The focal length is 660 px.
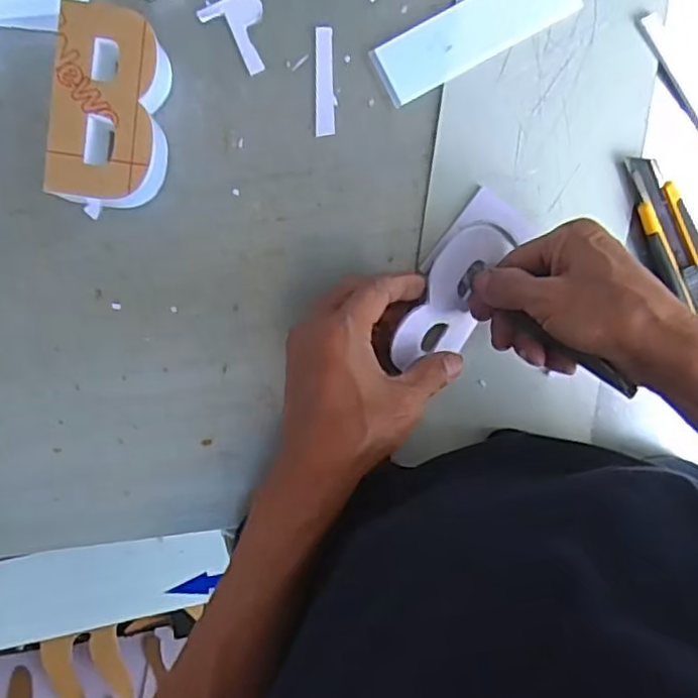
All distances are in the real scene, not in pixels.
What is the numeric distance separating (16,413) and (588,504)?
36.4 cm

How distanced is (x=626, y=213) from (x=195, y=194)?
0.288m

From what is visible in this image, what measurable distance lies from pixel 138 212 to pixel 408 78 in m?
0.195

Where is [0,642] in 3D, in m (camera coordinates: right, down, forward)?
(-0.637, 0.535, 1.207)

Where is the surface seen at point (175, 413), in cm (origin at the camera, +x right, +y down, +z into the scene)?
(-11.9, 4.4, 45.0)

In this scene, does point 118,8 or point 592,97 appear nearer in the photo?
point 118,8

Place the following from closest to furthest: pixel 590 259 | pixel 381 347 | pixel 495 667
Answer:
pixel 495 667 < pixel 590 259 < pixel 381 347

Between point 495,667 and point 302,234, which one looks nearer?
point 495,667

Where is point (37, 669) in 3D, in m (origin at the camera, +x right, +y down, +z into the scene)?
(-0.560, 0.576, 1.188)

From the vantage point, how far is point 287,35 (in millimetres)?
424

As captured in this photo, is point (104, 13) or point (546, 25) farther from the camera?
point (546, 25)

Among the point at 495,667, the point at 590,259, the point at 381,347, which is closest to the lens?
the point at 495,667

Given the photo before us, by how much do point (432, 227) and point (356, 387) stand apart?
14.2 centimetres

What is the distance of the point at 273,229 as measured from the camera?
438 mm

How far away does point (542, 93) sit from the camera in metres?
0.435

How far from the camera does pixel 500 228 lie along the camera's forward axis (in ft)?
1.442

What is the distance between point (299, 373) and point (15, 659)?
3.774 ft

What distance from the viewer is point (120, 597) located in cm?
127.4

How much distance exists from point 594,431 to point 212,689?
30.3cm

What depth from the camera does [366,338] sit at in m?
0.369

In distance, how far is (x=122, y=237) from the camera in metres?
0.431

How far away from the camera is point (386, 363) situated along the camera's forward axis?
0.426m

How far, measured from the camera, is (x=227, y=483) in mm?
459
